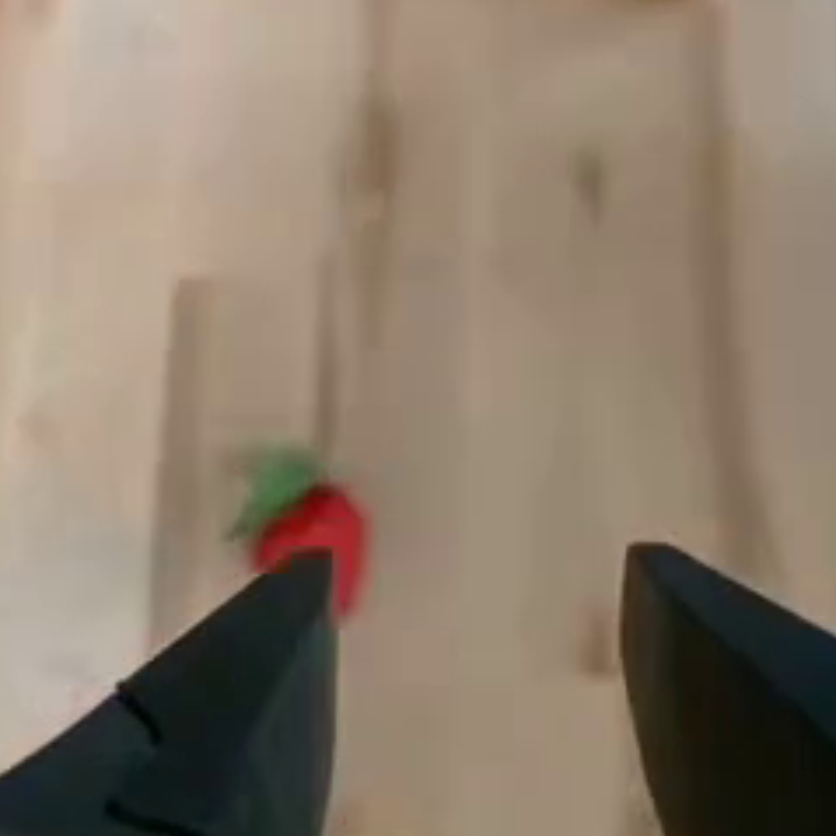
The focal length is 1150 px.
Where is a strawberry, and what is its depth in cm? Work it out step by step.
Position in the image: (299, 519)
Edge pixels: (250, 492), (366, 558)
Size in the image = √((366 - 250)² + (558 - 492)²) = 133 px
Actual size ≈ 3.5 cm
Distance = focal length × actual size / size in the image = 1150 × 3.5 / 133 = 30.3 cm
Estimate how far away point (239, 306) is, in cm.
33.7
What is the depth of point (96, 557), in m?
0.313
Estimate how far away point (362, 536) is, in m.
0.305
